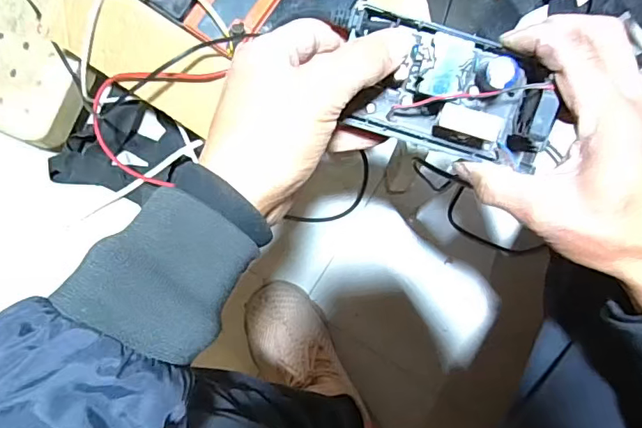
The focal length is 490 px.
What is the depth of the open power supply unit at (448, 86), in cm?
29.5
